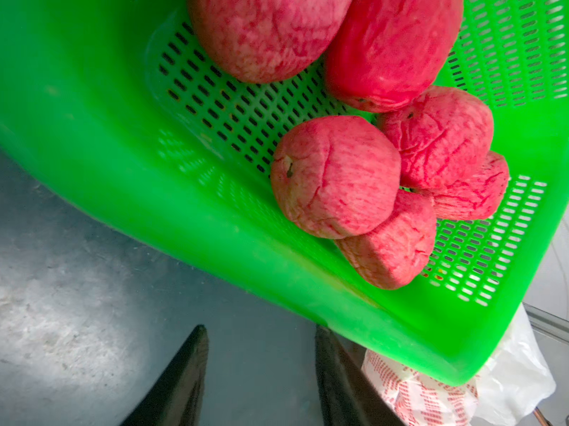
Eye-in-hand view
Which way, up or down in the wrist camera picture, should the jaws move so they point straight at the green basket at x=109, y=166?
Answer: up
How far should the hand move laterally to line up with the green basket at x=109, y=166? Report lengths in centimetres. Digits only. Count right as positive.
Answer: -3.5
